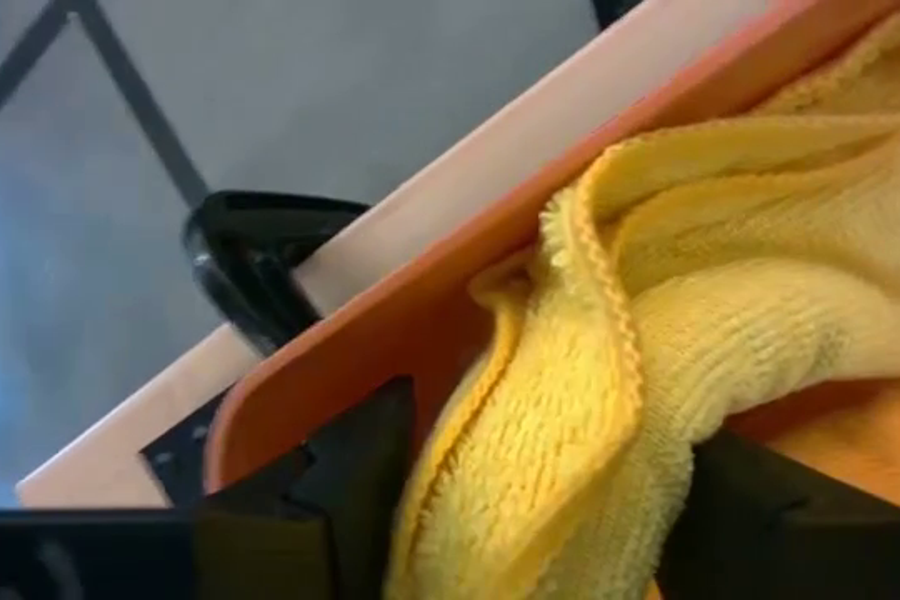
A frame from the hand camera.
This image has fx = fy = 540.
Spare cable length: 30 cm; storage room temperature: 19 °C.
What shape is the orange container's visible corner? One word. Rounded
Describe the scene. A yellow fabric item with stitched edges is bunched up between dark gripper jaws, over an orange container. Behind it are a pale straight edge with a black clamp-like part and a grey surface with dark lines.
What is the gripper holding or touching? The gripper appears to be holding a yellow cloth between its dark jaws.
I need to know whether the point at (559, 484) is less than 70 mm from the hand's fingertips. Yes.
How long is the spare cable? The spare cable is 30 cm long.
